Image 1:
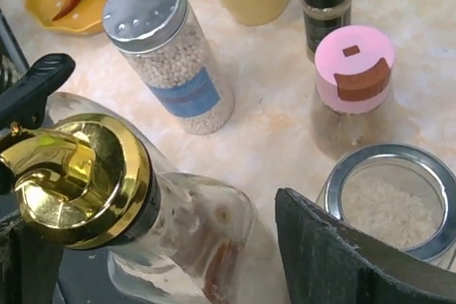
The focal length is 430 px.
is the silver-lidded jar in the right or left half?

left

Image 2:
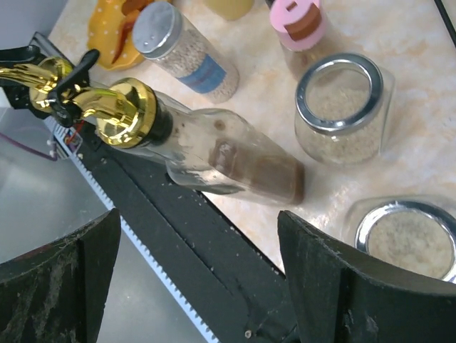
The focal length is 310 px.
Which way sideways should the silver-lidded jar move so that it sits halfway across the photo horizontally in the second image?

left

